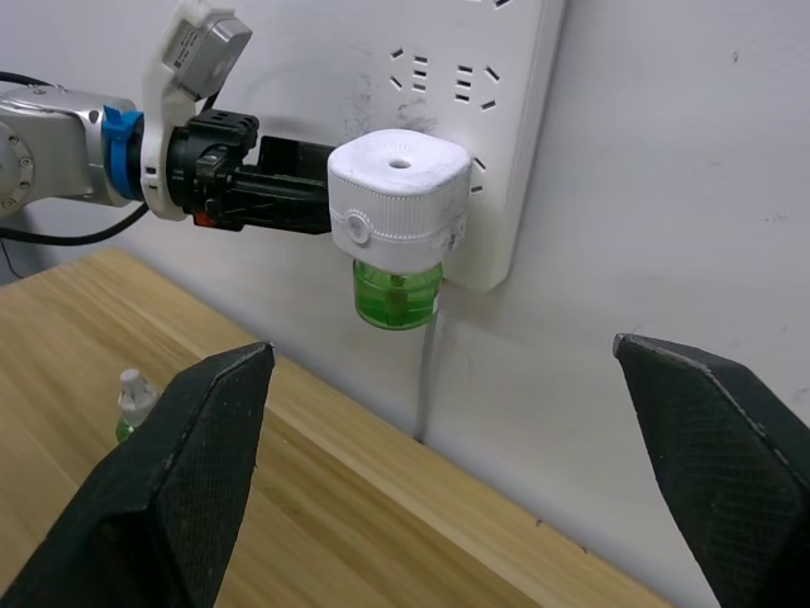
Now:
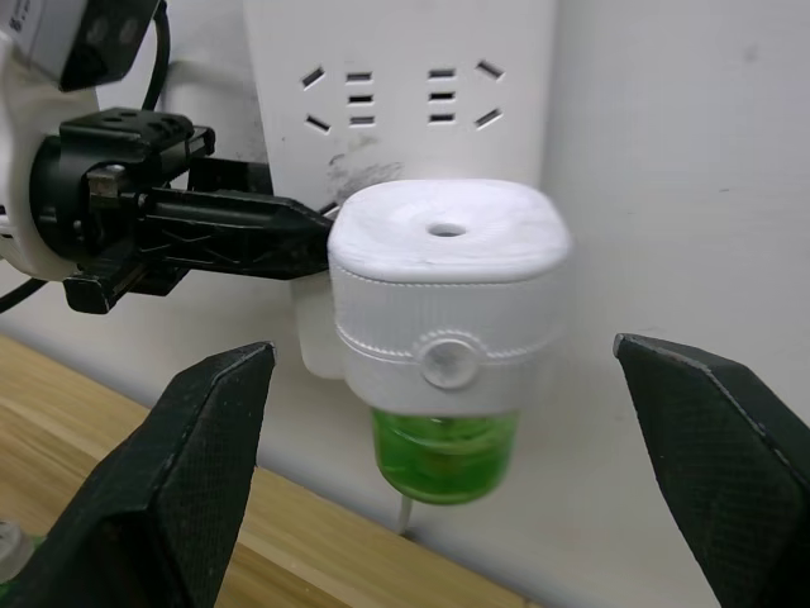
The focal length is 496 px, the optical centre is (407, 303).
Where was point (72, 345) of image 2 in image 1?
[191, 275]
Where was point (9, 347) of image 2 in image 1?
[144, 272]
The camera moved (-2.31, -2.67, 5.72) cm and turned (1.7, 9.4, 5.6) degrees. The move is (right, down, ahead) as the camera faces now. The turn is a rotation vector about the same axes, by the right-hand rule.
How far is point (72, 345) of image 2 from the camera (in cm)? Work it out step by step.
Same point in image 1: (191, 275)
Lens distortion: small
Corrected for the turn = (191, 275) rotated by (-1.7, -9.4, -5.6) degrees = (85, 315)
Disparity in y = 315 - 345 = -30 px
Pixels from centre = 315 - 303 = 12 px
Depth = (focal length * move down - pixels from centre * move ahead) / disparity = (496 * (-2.67) - 12 * 5.72) / (-30) = (-1324.32 - 68.64) / (-30) = -1392.96 / (-30) = 46.4 cm
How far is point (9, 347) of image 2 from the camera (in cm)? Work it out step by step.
Same point in image 1: (144, 272)
Lens distortion: too large to triangulate
Depth ~ 45.9 cm
